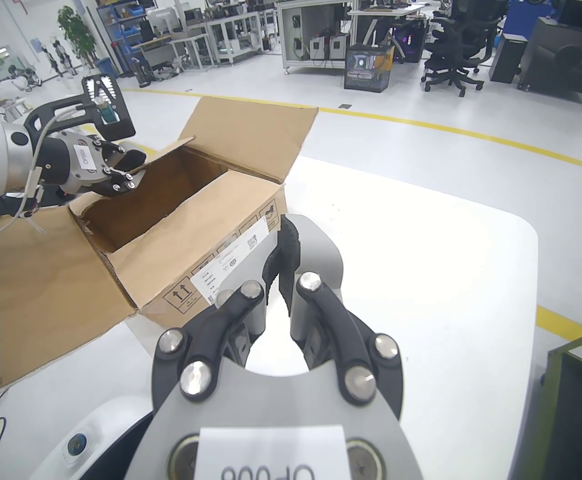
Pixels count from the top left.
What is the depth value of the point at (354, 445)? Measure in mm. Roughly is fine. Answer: 47 mm
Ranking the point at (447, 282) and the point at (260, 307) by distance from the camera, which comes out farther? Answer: The point at (447, 282)
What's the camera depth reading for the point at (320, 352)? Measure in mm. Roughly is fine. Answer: 77 mm
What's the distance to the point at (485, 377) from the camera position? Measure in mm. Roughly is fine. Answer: 252 mm
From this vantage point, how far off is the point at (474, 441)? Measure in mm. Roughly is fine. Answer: 214 mm
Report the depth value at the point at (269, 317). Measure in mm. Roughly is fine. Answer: 346 mm
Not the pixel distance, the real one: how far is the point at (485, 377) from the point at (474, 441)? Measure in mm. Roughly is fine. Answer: 77 mm
